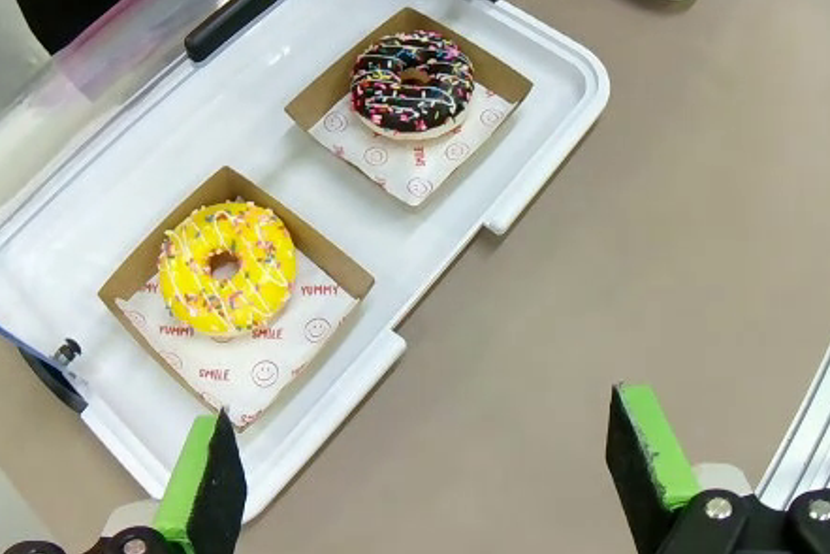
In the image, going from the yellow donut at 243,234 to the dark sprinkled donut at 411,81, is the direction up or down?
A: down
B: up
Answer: B
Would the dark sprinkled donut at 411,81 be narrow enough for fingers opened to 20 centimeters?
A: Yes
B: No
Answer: A
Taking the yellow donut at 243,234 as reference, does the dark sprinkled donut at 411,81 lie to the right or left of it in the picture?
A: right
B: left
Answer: A
